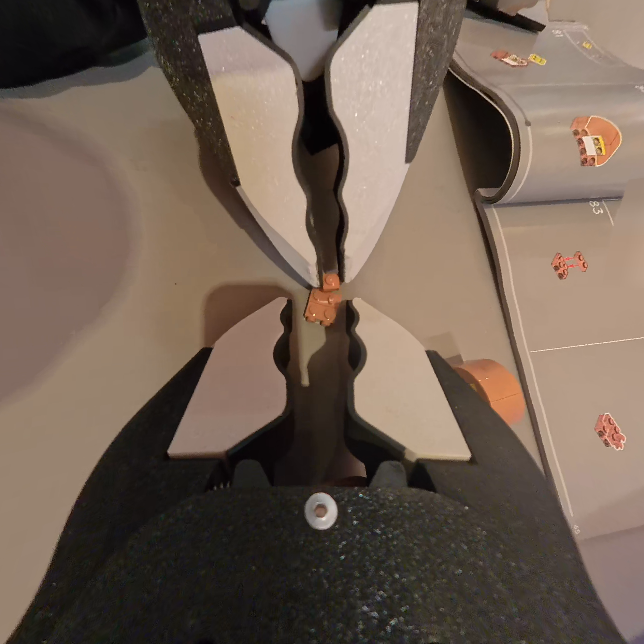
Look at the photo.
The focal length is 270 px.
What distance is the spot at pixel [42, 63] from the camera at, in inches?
Roughly 6 in
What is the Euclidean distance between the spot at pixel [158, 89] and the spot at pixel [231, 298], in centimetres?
Roughly 14 cm
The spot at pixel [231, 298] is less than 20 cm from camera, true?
Yes
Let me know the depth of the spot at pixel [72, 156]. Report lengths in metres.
Roughly 0.15 m
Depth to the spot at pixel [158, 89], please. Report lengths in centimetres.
Roughly 17 cm
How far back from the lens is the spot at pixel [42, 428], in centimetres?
Roughly 12 cm
